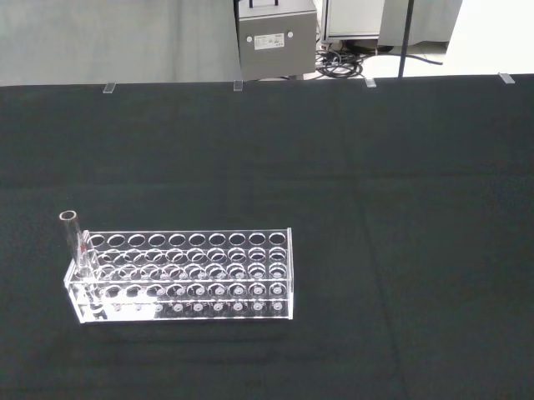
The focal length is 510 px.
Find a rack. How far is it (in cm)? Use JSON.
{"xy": [192, 309], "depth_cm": 61.0}
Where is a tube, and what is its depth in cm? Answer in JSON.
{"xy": [72, 239], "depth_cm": 54.0}
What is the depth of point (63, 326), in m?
0.598
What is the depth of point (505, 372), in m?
0.553
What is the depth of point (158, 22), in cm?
188.8
